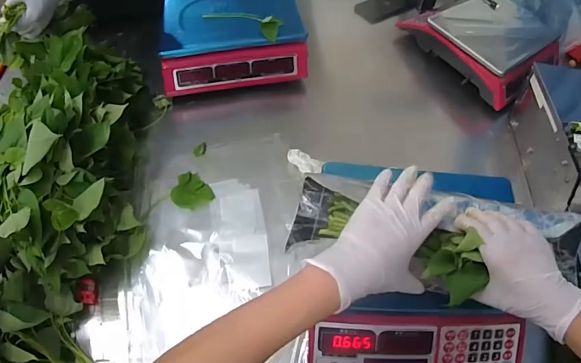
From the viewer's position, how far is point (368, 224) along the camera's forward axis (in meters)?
0.394

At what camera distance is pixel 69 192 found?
55.4 cm

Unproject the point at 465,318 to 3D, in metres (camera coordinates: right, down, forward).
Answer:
(0.222, 0.186, 0.499)

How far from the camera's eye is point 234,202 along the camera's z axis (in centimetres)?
68.3

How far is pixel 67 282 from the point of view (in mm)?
542

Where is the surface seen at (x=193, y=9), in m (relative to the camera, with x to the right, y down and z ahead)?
(-0.214, -0.350, 0.814)

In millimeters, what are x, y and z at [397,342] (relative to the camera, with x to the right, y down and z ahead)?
(130, 210, 500)

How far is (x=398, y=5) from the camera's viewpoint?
1020 millimetres

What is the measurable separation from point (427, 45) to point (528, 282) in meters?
0.672

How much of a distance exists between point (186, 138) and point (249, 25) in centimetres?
24.8

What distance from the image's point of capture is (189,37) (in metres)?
0.769

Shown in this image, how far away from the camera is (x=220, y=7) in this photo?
80.9cm

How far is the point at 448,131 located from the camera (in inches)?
35.03

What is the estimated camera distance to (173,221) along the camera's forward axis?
659mm
